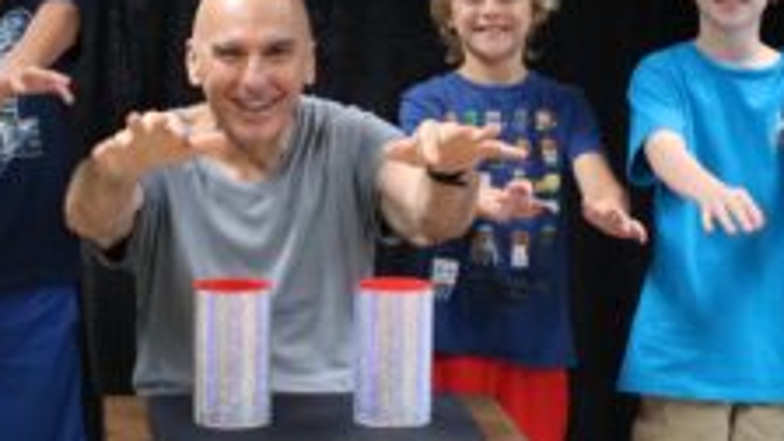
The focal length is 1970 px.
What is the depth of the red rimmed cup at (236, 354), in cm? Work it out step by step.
Endpoints: (232, 277), (232, 432)
Actual span: about 19.7 cm
Apparent span = 432 - 277 = 155 px
Distance from the camera = focal length * actual span / apparent span = 1970 * 19.7 / 155 = 250.4 cm
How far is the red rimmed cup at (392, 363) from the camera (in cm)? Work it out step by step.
Endpoints: (391, 277), (390, 430)
Actual span: about 19.6 cm
Apparent span = sqrt((391 - 390)^2 + (430 - 277)^2) = 153 px
Distance from the camera = focal length * actual span / apparent span = 1970 * 19.6 / 153 = 252.4 cm
